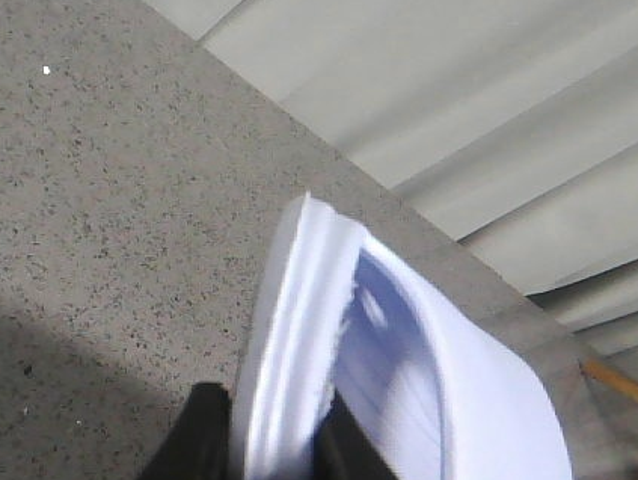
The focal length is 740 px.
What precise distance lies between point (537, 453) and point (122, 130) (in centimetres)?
34.6

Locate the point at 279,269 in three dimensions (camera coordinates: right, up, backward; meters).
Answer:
(-0.006, -0.004, -0.105)

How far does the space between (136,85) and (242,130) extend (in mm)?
104

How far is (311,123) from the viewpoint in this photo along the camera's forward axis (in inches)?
25.85

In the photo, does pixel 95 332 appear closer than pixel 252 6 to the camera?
Yes

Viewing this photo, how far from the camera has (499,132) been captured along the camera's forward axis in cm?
71.5

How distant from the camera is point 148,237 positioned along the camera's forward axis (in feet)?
1.375

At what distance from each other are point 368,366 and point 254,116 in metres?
0.438

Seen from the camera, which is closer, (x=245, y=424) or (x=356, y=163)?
(x=245, y=424)

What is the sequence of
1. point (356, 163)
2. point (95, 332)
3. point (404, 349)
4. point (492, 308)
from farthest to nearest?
point (492, 308) > point (356, 163) > point (95, 332) > point (404, 349)

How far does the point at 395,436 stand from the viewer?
15.8 cm

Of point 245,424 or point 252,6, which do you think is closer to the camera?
point 245,424

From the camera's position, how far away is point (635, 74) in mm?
659

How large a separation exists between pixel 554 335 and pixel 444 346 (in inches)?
33.86

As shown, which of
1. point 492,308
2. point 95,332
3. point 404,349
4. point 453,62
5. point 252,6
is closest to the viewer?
point 404,349

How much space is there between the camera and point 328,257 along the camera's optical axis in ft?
0.351

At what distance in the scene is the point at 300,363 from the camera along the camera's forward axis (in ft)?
0.323

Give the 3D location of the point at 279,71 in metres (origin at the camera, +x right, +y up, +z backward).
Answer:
(-0.031, 0.133, -0.586)

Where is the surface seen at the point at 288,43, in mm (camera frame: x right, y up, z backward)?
(-23, 149, -561)

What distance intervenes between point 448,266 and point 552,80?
221 millimetres

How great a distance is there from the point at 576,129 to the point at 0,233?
52.8 centimetres

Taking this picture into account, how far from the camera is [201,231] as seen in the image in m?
0.461

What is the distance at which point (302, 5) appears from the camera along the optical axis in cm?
53.3
